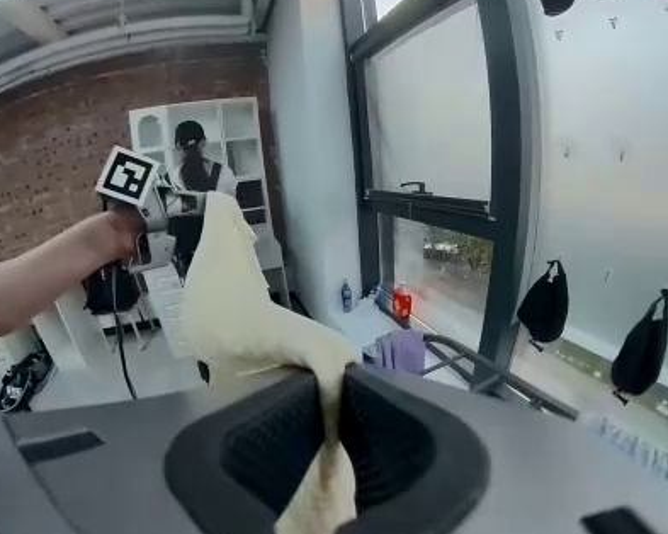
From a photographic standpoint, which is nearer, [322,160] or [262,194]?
[322,160]

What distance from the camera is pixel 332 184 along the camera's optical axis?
55.20 inches

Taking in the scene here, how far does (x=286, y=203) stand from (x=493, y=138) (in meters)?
1.823

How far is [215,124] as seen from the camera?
69.15 inches

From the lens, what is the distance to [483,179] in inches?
29.28

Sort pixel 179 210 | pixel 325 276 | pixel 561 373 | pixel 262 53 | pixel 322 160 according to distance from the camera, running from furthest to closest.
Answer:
pixel 262 53, pixel 325 276, pixel 322 160, pixel 561 373, pixel 179 210

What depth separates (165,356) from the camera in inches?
73.50

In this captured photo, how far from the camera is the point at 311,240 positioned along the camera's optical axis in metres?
1.666

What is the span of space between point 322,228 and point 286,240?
1.042m

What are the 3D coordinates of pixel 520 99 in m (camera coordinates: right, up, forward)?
(0.494, 0.427, 0.498)

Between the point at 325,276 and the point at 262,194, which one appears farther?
the point at 262,194

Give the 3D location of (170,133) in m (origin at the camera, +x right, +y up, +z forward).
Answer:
(-1.274, 1.009, 1.632)

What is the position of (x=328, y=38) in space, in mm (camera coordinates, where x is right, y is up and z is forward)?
(-30, 1256, 1100)

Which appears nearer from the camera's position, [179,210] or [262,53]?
[179,210]

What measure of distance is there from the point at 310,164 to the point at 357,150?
0.929ft

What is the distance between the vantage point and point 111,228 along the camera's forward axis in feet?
0.902

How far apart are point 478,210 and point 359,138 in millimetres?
835

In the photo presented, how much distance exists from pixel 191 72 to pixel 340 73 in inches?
60.57

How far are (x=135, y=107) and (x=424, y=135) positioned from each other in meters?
2.361

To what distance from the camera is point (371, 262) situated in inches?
63.89

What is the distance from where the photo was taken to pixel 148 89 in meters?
1.625

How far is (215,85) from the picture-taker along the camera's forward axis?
1837 mm

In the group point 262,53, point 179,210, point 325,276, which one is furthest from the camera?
point 262,53
